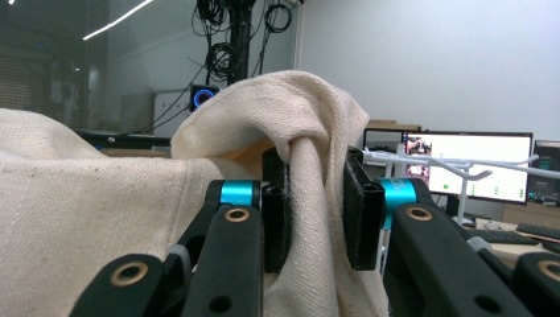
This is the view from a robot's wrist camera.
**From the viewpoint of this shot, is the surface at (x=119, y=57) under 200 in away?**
yes

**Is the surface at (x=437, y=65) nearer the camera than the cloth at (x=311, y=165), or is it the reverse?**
The cloth at (x=311, y=165) is closer to the camera.

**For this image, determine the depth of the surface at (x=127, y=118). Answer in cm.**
Estimated at 219 cm.

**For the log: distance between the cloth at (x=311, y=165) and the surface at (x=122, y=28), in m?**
About 2.53 m apart.

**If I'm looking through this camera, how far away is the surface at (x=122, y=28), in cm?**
Depth: 211 cm.

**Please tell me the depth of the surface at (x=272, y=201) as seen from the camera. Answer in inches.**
I'd estimate 3 in.

